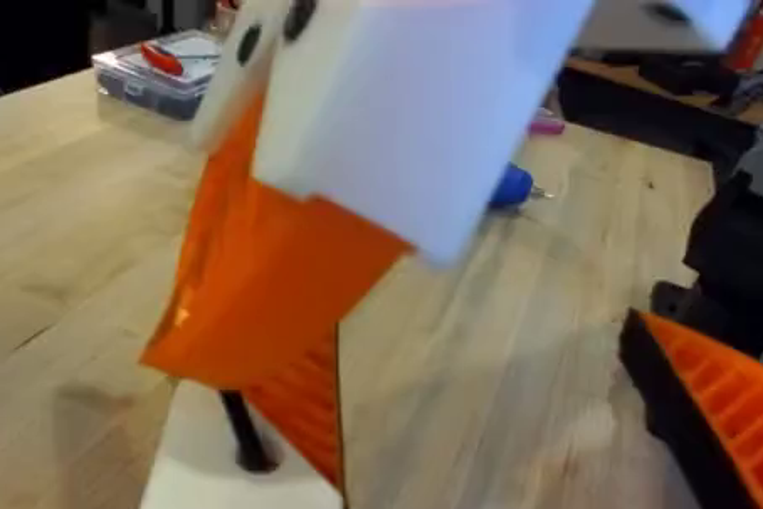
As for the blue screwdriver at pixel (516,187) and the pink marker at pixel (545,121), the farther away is the pink marker.
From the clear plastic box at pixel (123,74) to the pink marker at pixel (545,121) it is 545 millimetres.
